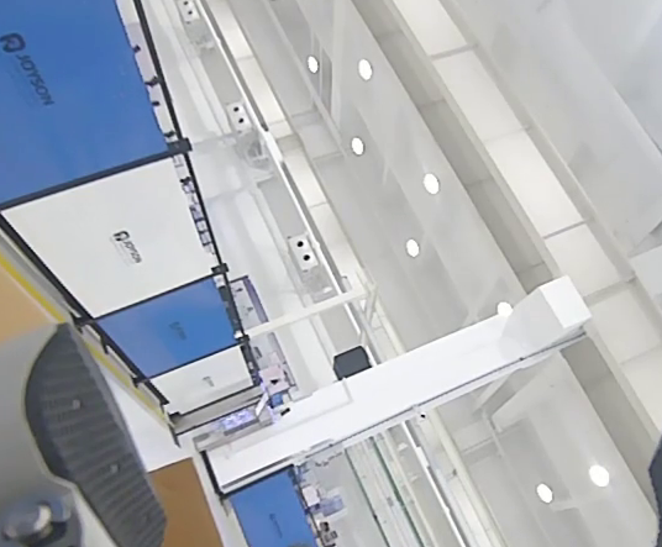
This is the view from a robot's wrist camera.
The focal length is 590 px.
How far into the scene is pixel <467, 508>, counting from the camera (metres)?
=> 7.79 m
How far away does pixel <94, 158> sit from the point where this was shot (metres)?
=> 3.23 m
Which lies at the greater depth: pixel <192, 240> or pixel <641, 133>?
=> pixel <641, 133>
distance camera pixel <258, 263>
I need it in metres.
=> 8.25 m
